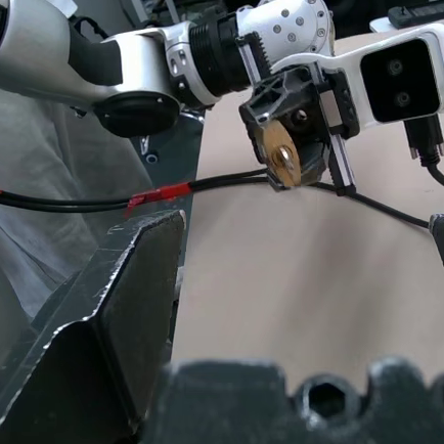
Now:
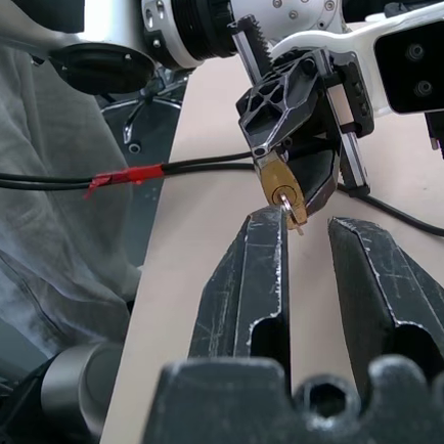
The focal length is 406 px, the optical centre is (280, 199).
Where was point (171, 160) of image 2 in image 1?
[197, 178]
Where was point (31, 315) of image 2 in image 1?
hidden
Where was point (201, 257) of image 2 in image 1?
[230, 261]
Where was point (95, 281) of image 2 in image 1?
hidden
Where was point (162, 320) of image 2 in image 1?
[201, 317]
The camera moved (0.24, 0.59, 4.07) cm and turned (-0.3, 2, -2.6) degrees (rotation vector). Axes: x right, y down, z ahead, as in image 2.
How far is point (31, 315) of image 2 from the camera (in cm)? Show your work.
Match in image 1: hidden, so can't triangulate
Depth by eye ≈ 73.3 cm
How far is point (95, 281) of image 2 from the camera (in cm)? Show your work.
Match in image 1: hidden, so can't triangulate
Depth by eye ≈ 75.7 cm
